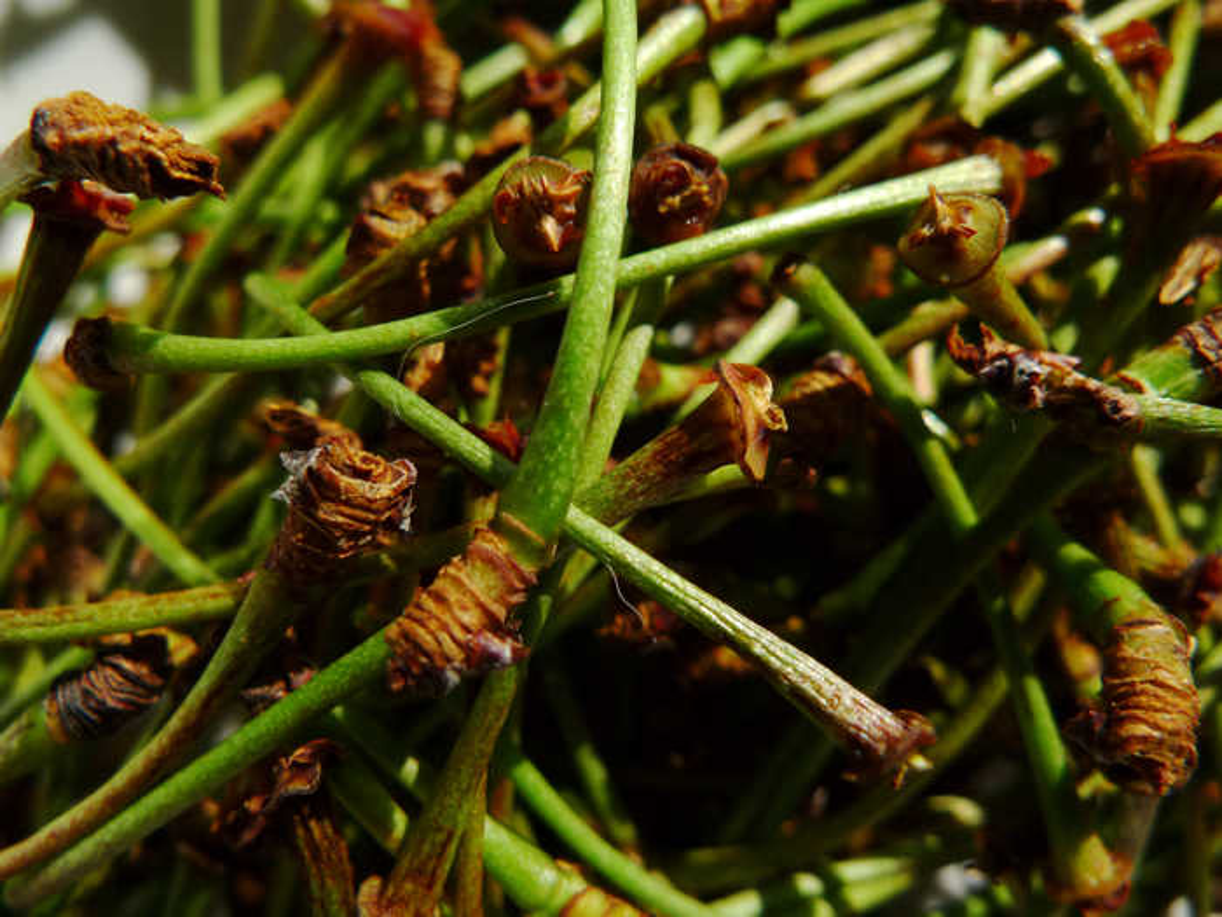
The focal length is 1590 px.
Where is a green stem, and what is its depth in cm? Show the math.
Position in the image: (540, 296)
Opposite edges: (121, 365), (994, 184)
Size in the image = sqrt((994 - 121)^2 + (365 - 184)^2) = 892 px
Physical size: about 2.8 cm
Depth = focal length * physical size / size in the image = 1590 * 2.8 / 892 = 5.0 cm
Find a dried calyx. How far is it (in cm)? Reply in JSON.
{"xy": [117, 149], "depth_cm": 4.8}
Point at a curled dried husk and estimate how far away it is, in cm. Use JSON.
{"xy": [1048, 386], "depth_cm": 4.9}
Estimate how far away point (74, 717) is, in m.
0.053
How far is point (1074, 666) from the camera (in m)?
0.059
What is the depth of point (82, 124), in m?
0.048
